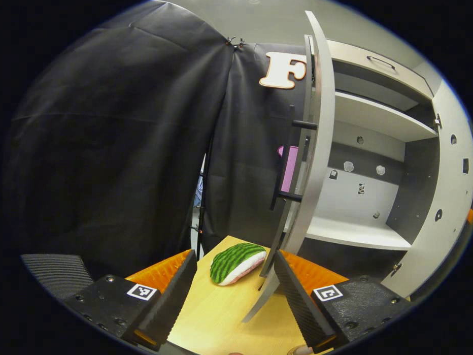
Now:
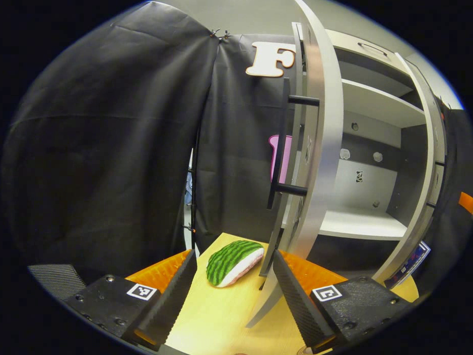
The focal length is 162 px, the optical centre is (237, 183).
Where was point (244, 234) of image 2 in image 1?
[248, 237]
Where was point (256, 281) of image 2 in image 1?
[256, 282]
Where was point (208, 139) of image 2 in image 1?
[220, 146]
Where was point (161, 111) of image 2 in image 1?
[178, 118]
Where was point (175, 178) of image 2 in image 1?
[188, 180]
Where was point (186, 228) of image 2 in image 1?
[193, 229]
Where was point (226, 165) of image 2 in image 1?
[236, 171]
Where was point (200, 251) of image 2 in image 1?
[205, 251]
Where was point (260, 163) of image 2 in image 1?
[268, 172]
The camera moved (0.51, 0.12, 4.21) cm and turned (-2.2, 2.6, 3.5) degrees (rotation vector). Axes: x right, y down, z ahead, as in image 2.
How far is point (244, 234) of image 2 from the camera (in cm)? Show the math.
Same point in image 1: (248, 237)
Lens distortion: too large to triangulate
Depth ≈ 83.0 cm
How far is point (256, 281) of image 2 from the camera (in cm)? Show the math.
Same point in image 1: (256, 282)
Lens distortion: too large to triangulate
Depth ≈ 49.5 cm
